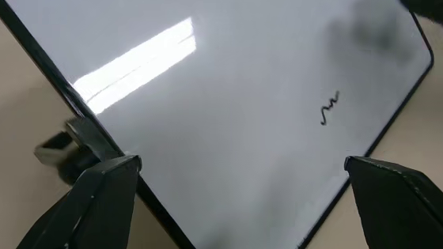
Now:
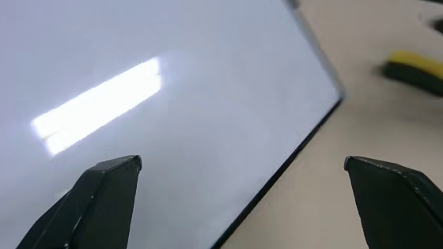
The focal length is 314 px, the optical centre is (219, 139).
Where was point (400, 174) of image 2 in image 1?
on the gripper
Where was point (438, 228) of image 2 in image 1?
on the gripper
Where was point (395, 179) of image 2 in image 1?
on the gripper
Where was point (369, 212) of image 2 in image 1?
on the gripper
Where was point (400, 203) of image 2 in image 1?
on the gripper
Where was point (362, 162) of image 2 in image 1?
on the gripper
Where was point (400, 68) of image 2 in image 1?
out of view
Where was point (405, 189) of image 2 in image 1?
on the gripper
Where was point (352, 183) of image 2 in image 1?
on the gripper
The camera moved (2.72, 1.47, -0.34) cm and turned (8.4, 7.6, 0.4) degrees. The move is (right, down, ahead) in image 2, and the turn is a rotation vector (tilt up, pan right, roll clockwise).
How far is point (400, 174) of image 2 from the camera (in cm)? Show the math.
Match in image 1: it moves with the camera, so can't triangulate
Depth ≈ 7.6 cm
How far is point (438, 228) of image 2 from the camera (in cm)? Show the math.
Match in image 1: it moves with the camera, so can't triangulate
Depth ≈ 6.3 cm
